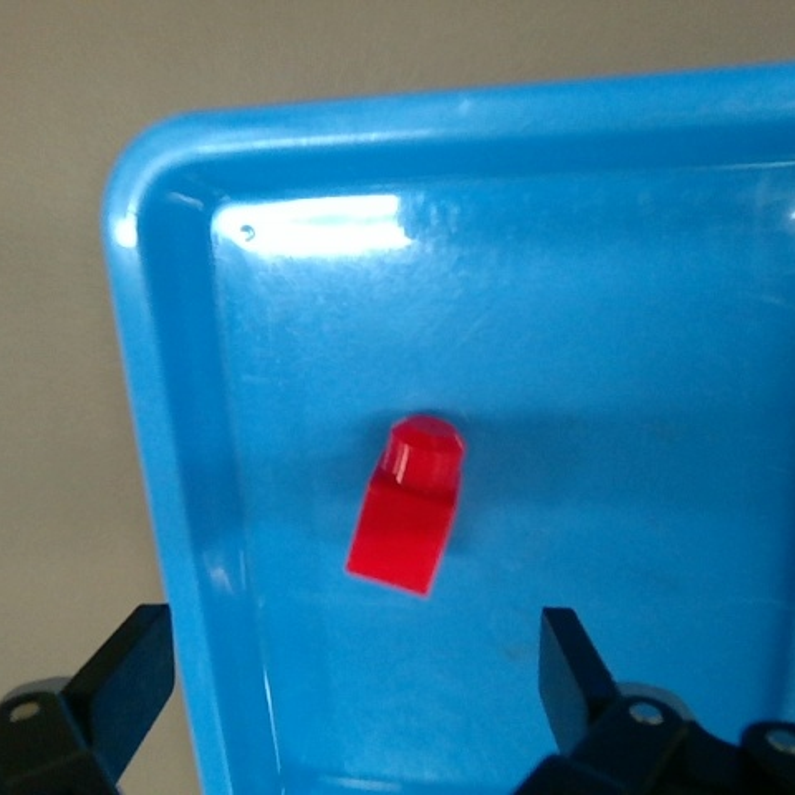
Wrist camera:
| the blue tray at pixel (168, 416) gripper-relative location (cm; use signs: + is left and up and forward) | 6.9, 5.3, 6.4 |
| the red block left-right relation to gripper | right |
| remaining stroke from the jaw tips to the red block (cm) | 5.2 |
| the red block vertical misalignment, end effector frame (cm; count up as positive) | 2.4 |
